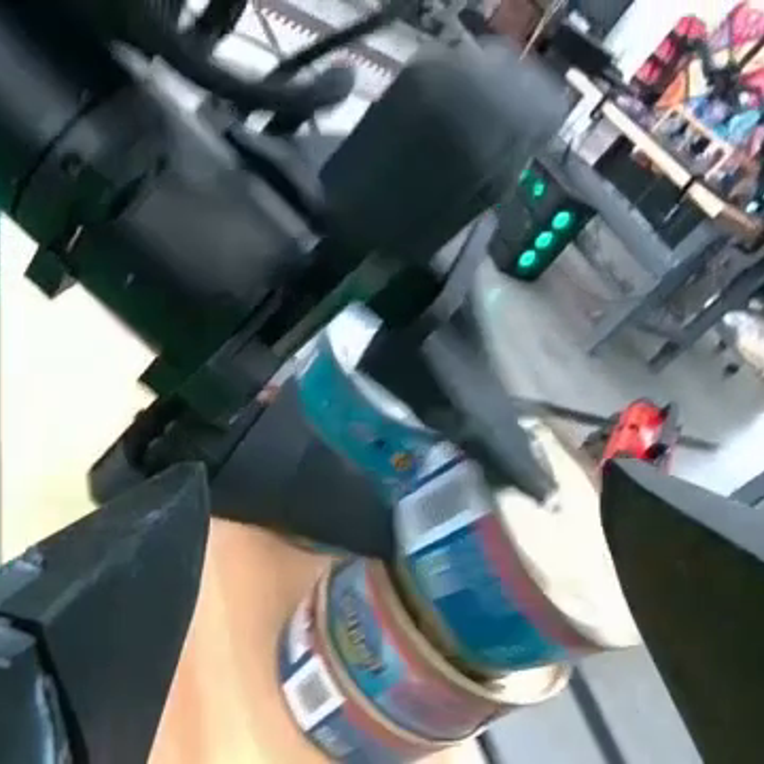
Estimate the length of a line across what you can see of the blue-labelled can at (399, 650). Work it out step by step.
Physical span ~ 7.1 cm
Edge pixels: (325, 608), (507, 712)
Span in the image = sqrt((507 - 325)**2 + (712 - 608)**2) = 210 px
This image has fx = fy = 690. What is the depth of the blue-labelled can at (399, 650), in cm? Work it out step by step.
Depth = focal length * physical span / span in the image = 690 * 7.1 / 210 = 23.3 cm
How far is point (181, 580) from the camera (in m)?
0.10
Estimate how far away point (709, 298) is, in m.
3.34
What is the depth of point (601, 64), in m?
3.60
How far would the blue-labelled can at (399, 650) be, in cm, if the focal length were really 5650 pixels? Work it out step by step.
Depth = focal length * physical span / span in the image = 5650 * 7.1 / 210 = 191.0 cm
